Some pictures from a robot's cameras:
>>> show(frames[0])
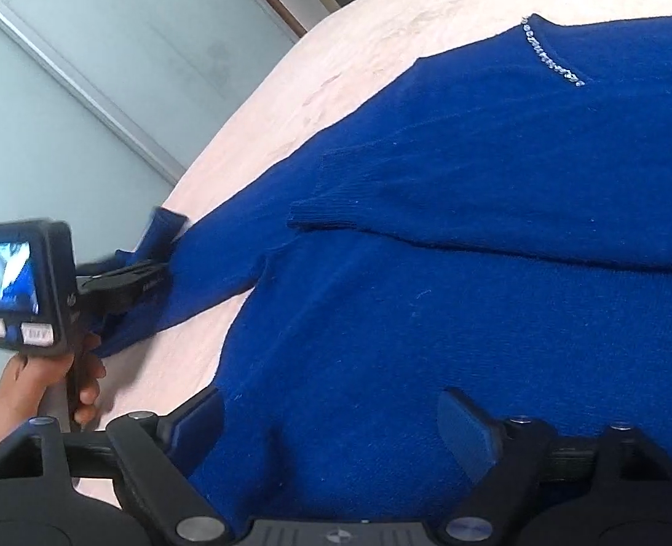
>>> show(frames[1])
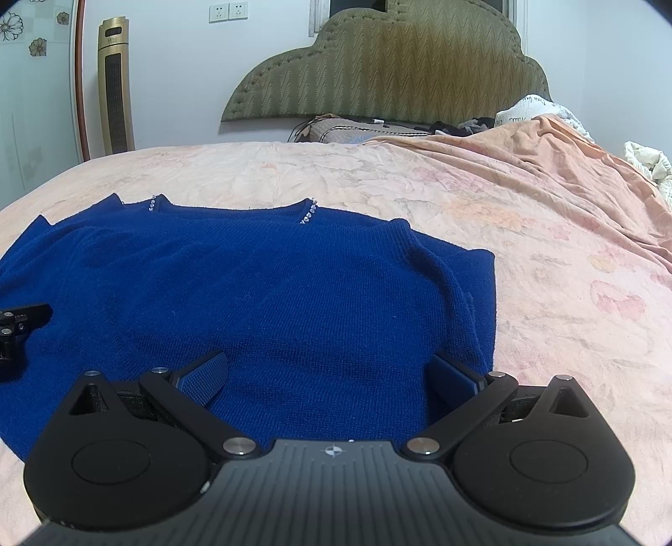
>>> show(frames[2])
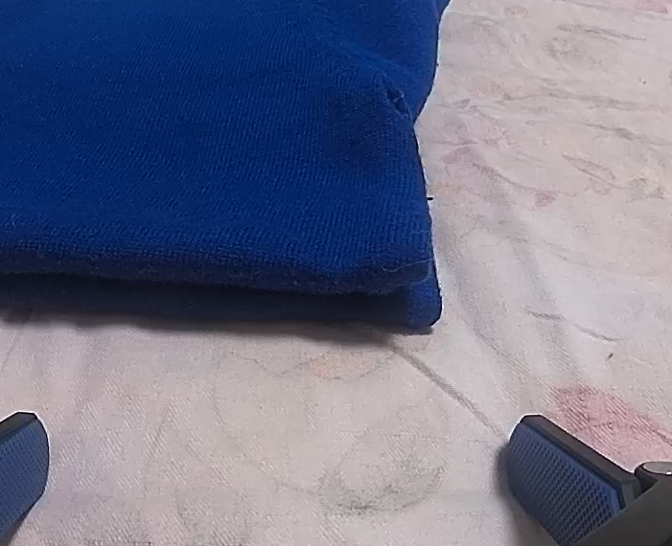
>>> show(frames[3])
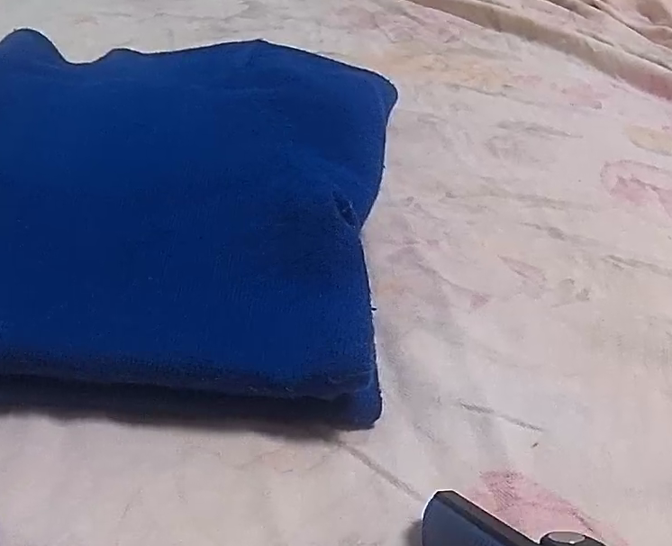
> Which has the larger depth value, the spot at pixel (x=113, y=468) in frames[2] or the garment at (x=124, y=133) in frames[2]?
the garment at (x=124, y=133) in frames[2]
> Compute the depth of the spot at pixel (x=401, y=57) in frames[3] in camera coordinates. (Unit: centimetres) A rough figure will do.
45 centimetres
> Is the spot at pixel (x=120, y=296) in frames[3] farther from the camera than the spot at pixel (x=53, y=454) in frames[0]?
yes
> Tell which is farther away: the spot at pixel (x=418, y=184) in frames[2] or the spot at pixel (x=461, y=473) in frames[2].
the spot at pixel (x=418, y=184) in frames[2]
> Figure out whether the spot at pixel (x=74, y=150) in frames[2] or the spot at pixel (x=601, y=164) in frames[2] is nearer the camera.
the spot at pixel (x=74, y=150) in frames[2]
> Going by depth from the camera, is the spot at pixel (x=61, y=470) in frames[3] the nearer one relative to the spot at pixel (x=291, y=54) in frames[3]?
yes
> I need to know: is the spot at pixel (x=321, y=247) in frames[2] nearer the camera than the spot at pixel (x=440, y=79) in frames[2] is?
yes
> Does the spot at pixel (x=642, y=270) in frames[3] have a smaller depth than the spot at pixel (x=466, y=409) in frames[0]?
no
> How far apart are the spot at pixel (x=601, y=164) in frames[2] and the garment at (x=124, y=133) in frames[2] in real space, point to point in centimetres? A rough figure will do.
16 centimetres
